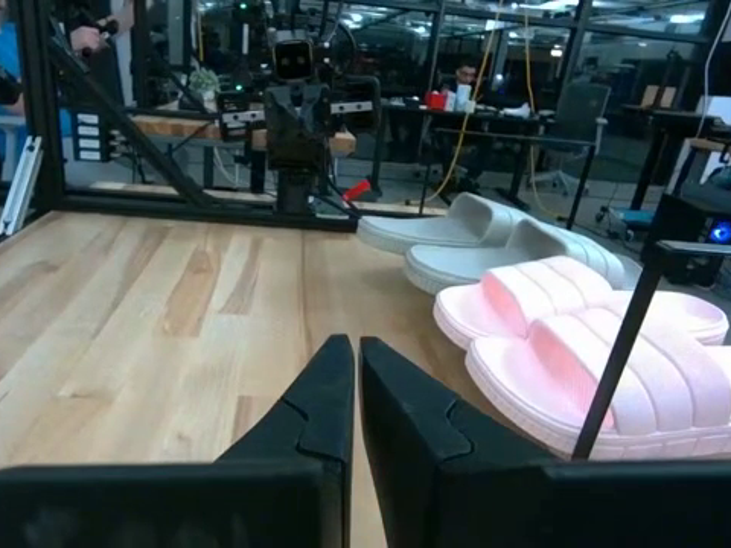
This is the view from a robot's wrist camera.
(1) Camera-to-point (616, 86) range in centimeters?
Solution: 444.4 centimeters
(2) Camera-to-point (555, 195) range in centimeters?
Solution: 491.2 centimeters
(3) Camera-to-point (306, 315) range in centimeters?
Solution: 50.4 centimeters
